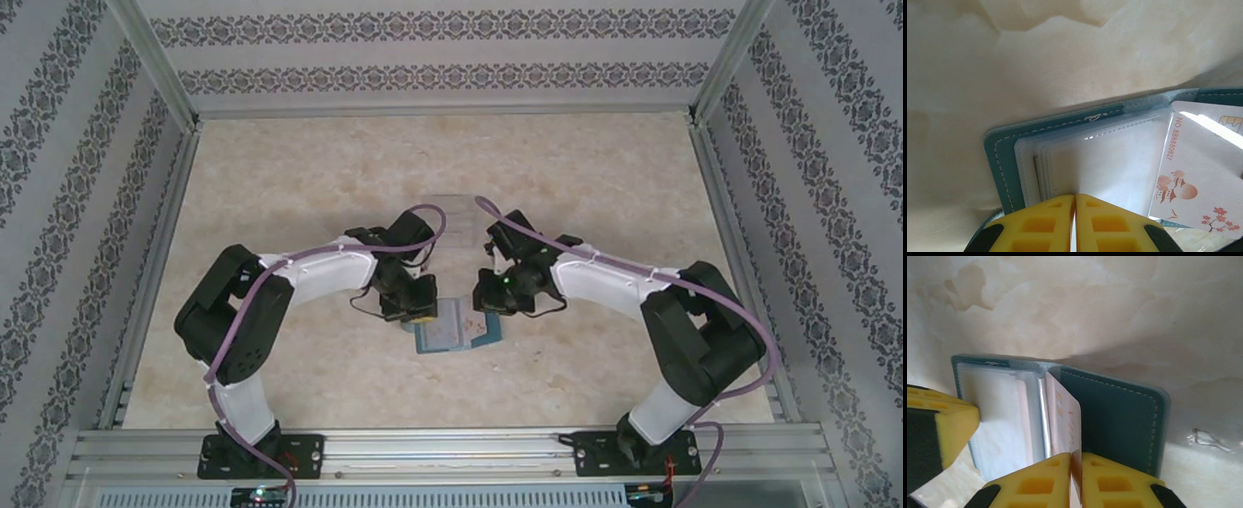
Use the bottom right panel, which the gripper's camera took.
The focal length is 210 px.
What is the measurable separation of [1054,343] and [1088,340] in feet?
0.068

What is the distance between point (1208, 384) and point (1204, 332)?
2.2cm

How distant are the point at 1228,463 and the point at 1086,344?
0.086 meters

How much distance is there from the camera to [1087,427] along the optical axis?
11.2cm

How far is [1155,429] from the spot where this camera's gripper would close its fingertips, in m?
0.041

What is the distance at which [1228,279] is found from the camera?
0.074m

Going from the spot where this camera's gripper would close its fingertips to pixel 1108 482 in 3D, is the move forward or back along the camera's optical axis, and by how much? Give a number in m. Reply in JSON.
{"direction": "back", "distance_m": 0.022}

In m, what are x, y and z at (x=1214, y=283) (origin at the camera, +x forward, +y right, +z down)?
(0.076, 0.052, -0.038)

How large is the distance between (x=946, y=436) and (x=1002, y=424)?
1.29 inches

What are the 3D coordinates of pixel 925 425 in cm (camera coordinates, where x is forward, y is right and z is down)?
(10.6, -7.8, 2.1)

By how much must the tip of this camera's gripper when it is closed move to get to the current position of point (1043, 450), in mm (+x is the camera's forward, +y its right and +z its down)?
(38, -21, 7)

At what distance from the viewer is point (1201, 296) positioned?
79 millimetres

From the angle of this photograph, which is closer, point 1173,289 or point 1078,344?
point 1173,289

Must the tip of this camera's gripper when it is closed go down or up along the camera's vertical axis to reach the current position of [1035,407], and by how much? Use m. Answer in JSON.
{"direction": "up", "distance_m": 0.022}

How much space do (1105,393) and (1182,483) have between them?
6.2 cm

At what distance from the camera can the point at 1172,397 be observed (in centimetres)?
9.5

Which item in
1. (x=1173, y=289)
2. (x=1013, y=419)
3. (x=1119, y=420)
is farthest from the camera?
(x=1013, y=419)

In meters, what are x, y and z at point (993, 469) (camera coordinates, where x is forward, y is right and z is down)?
(0.158, -0.063, 0.065)

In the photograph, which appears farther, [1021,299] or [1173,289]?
[1021,299]

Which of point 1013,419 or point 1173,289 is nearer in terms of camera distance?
point 1173,289

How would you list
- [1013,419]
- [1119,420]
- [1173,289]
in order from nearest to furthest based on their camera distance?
[1173,289], [1119,420], [1013,419]

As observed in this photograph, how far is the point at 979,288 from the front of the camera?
12.7 centimetres

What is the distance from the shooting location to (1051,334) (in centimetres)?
11.4

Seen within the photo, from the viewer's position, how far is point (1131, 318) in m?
0.093

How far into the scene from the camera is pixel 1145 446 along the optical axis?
103 mm

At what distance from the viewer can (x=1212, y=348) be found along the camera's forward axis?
8.2 centimetres
